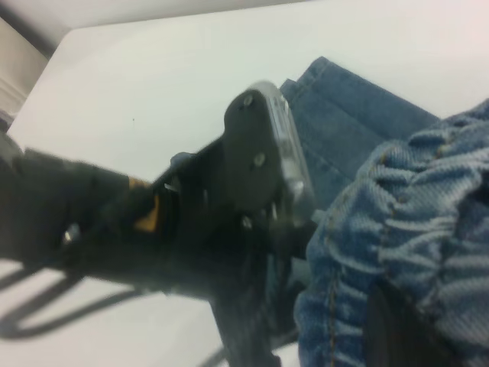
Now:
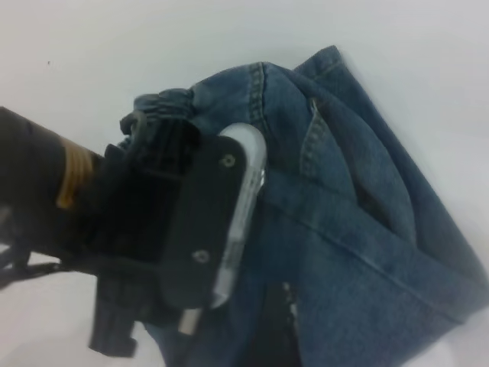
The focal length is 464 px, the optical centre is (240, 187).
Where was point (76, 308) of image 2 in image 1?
[148, 313]
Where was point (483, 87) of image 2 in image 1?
out of view
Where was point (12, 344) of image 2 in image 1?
[84, 353]
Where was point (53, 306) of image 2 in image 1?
[125, 314]
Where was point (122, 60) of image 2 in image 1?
[199, 104]
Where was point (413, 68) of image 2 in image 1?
[459, 84]
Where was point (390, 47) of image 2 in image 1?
[437, 70]
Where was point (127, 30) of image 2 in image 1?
[204, 82]
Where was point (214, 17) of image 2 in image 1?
[281, 64]
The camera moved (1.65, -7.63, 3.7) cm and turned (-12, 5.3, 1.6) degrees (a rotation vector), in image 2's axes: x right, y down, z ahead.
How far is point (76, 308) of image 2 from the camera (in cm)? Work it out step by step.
Same point in image 1: (148, 313)
Lens distortion: small
Corrected for the turn = (148, 313) rotated by (12, -5.3, -1.6) degrees = (109, 218)
Disparity in y = 218 − 308 = -90 px
Pixels from centre = 218 − 187 = 31 px
Depth = (focal length × move down − pixels from centre × move ahead) / disparity = (464 × (-7.63) − 31 × 3.7) / (-90) = (-3540.32 − 114.7) / (-90) = -3655.02 / (-90) = 40.6 cm
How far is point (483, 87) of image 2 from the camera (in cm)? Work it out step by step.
Same point in image 1: out of view, so can't triangulate
Depth by eye ≈ 27.5 cm
